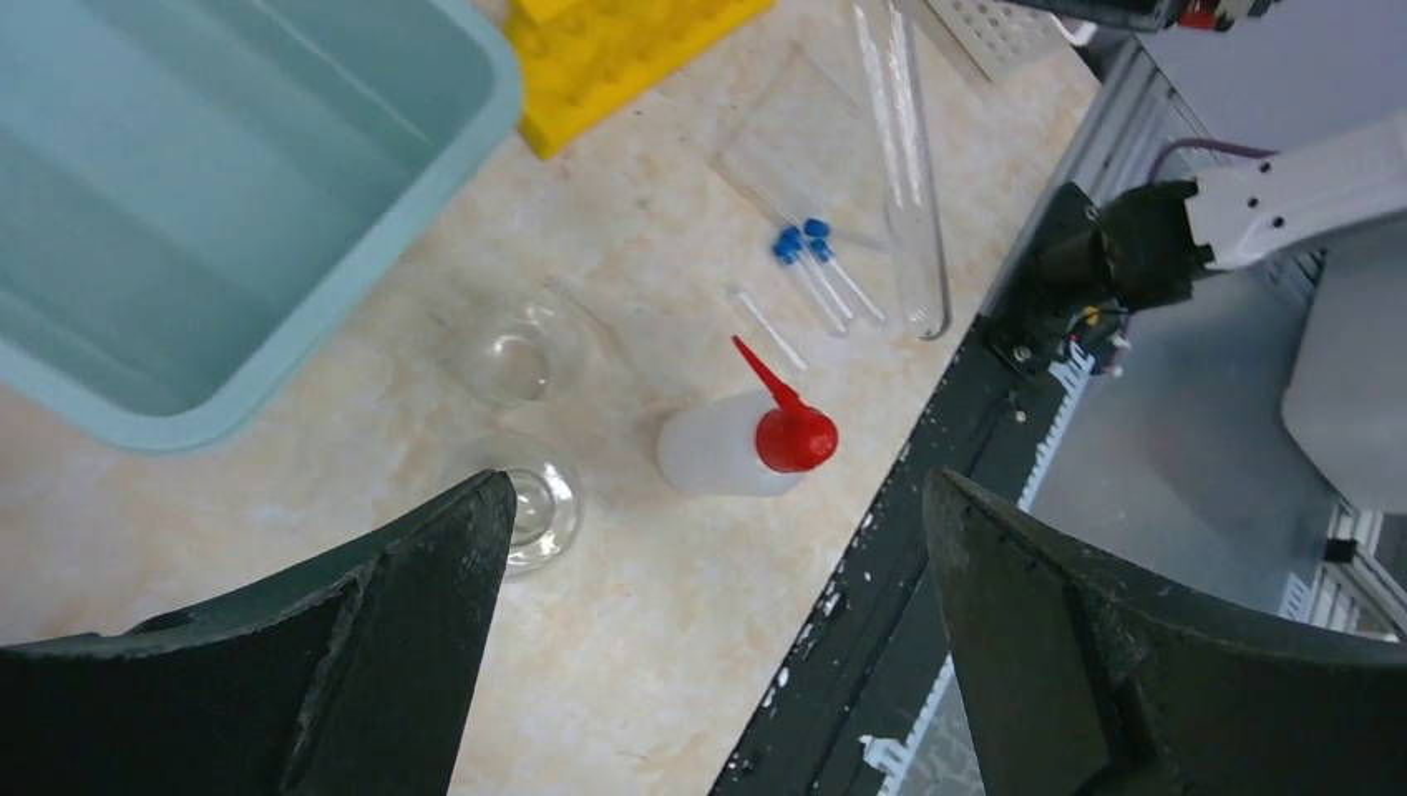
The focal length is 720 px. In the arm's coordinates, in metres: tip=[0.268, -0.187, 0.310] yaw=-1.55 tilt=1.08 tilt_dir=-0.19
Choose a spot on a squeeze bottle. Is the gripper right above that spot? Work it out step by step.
Squeeze bottle: pixel (740, 446)
Going straight down, the gripper lands at: (531, 511)
Offset right in the image ≈ 0.093 m
Offset up in the image ≈ 0.033 m
Image right, in the arm's axes = (cos(yaw), sin(yaw)) = (cos(-1.55), sin(-1.55)) = (0.021, -1.000)
Image up, in the arm's axes = (-sin(yaw), cos(yaw)) = (1.000, 0.021)
Move = offset right · image right + offset up · image up = 0.093 · (0.021, -1.000) + 0.033 · (1.000, 0.021) = (0.035, -0.092) m
Target = tip + move = (0.268, -0.187) + (0.035, -0.092) = (0.303, -0.279) m
Distance to move = √(0.035² + (-0.092)²) = 0.098 m
Lined up (within 0.02 m)? 0.098 ≥ 0.02, so no
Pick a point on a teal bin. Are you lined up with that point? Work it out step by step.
Teal bin: pixel (246, 140)
Going straight down, the gripper lands at: (531, 511)
Offset right in the image ≈ -0.163 m
Offset up in the image ≈ 0.195 m
Image right, in the arm's axes = (cos(yaw), sin(yaw)) = (cos(-1.55), sin(-1.55)) = (0.021, -1.000)
Image up, in the arm's axes = (-sin(yaw), cos(yaw)) = (1.000, 0.021)
Move = offset right · image right + offset up · image up = -0.163 · (0.021, -1.000) + 0.195 · (1.000, 0.021) = (0.192, 0.167) m
Target = tip + move = (0.268, -0.187) + (0.192, 0.167) = (0.460, -0.020) m
Distance to move = √(0.192² + 0.167²) = 0.254 m
Lined up (within 0.02 m)? 0.254 ≥ 0.02, so no
